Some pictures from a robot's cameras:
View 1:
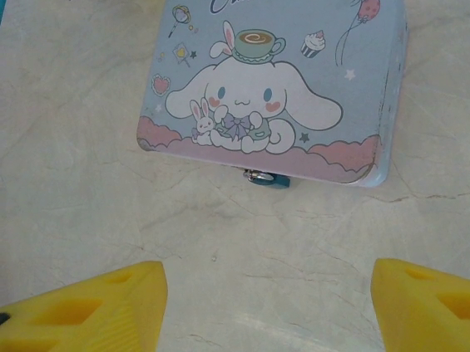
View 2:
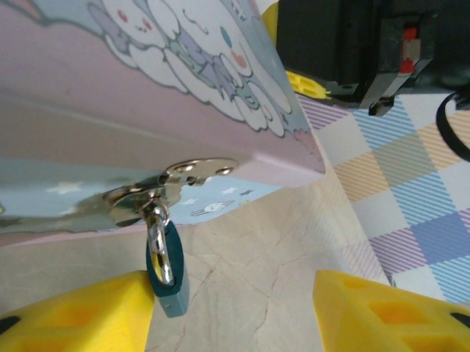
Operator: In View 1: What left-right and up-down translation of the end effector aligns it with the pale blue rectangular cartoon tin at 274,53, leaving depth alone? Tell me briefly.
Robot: Move the gripper 0.6 cm to the right and 3.9 cm up.
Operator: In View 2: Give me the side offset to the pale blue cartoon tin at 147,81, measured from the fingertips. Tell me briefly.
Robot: Roughly 1.7 cm to the left.
